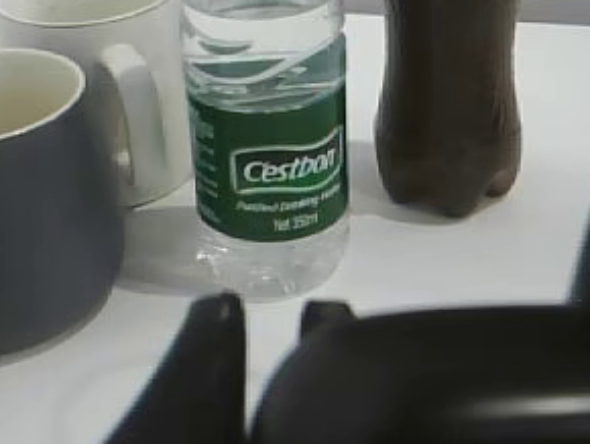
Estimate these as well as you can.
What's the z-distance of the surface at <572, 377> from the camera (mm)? 71 mm
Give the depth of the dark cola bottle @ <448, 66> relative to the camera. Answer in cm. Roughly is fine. 39 cm
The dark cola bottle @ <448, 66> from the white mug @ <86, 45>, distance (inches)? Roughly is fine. 6 in
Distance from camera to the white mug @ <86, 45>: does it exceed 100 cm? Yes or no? no
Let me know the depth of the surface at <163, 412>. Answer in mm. 92 mm
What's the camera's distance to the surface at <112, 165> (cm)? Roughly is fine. 38 cm
